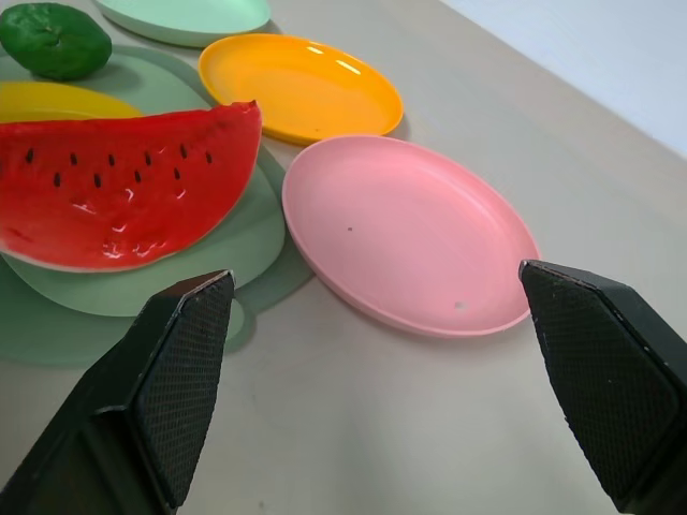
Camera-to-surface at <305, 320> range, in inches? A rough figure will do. 10 in.
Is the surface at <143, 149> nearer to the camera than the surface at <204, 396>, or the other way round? The surface at <204, 396>.
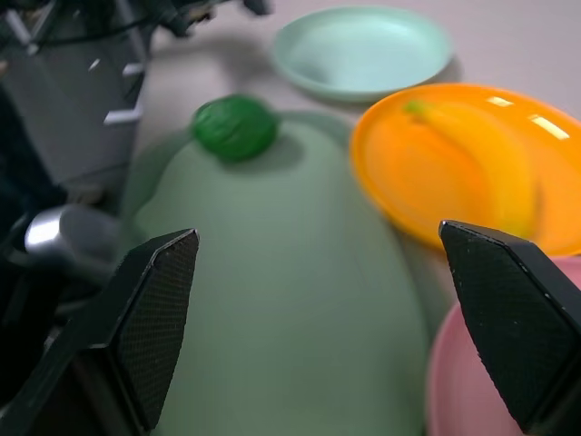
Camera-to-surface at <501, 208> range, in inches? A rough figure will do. 10 in.
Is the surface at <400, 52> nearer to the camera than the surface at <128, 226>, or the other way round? The surface at <128, 226>.
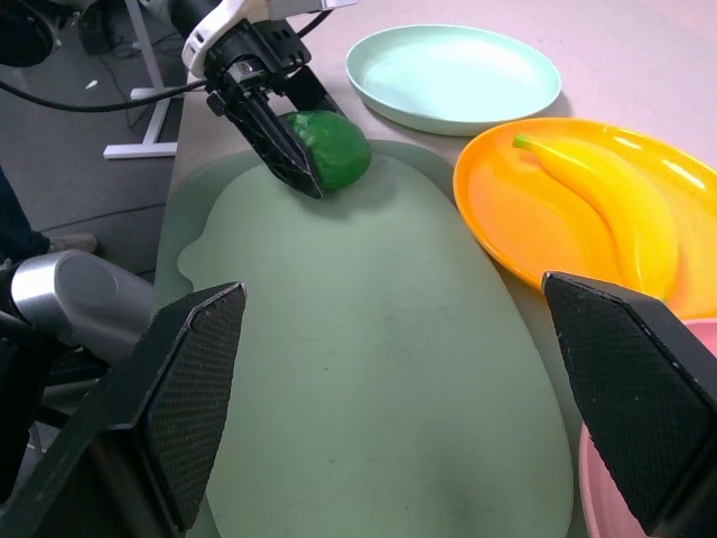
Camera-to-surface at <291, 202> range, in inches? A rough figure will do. 12 in.
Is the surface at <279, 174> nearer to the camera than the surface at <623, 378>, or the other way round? The surface at <623, 378>.
